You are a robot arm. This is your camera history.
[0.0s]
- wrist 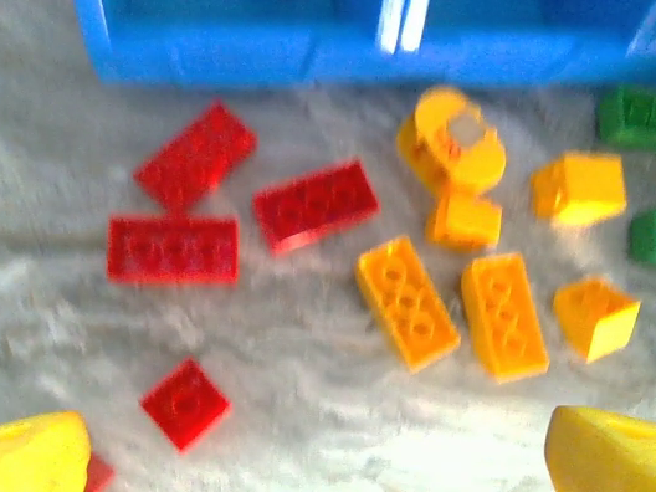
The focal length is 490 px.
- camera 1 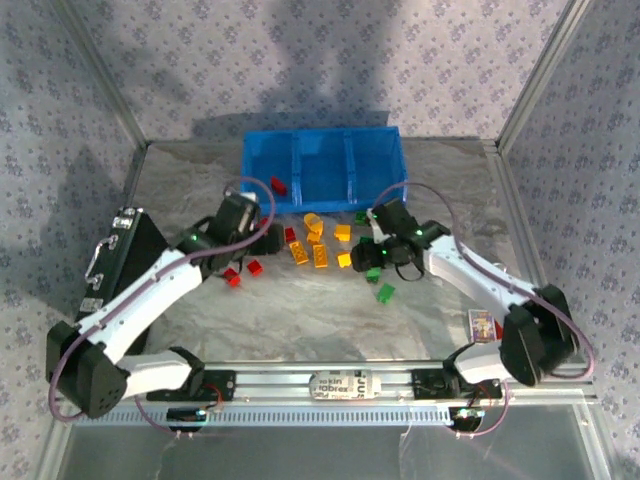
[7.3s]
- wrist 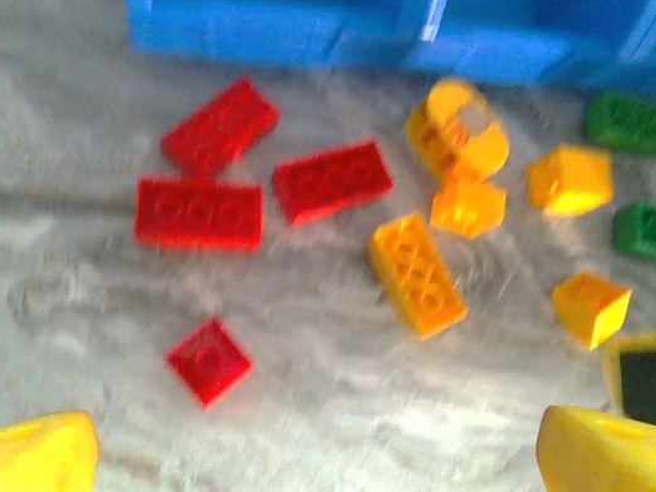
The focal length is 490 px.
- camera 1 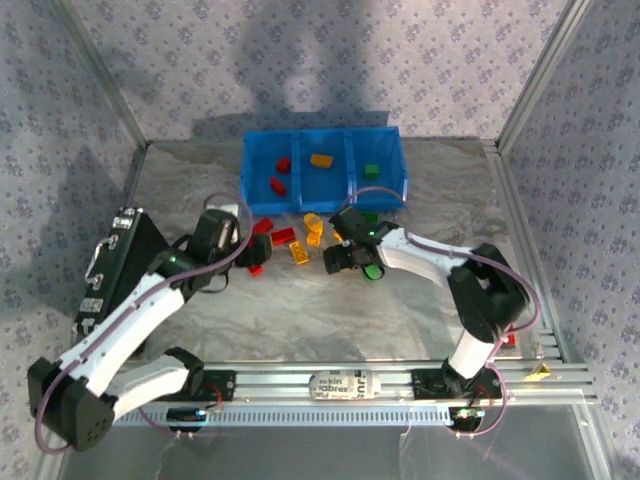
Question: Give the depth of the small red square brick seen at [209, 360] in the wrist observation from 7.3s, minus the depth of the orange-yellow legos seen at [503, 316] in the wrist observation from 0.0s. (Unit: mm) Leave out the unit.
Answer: -38

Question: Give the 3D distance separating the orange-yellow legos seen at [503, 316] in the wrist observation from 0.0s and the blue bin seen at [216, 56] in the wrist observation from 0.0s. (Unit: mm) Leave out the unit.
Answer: 208

